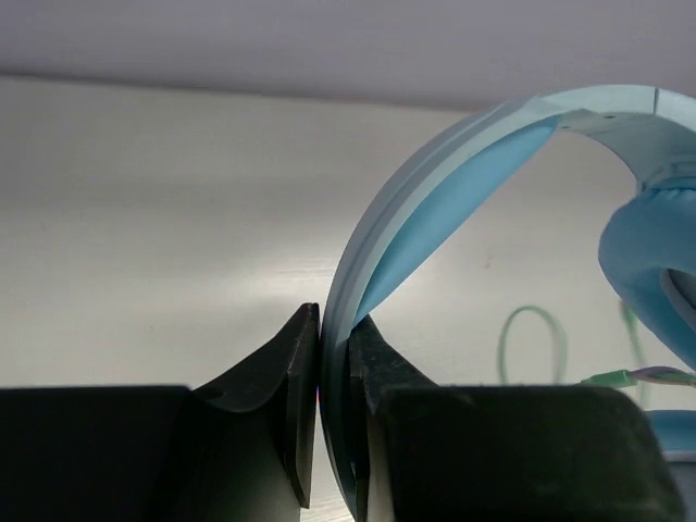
Depth reading at the spot at (326, 265) in centimeters? Leave out the unit. -> 44.4
Does the spot at (125, 290) lie farther from the camera than the spot at (637, 321)? -> Nope
Find the depth of the spot at (460, 250). [centimeters] Leave out the unit. -> 50.3
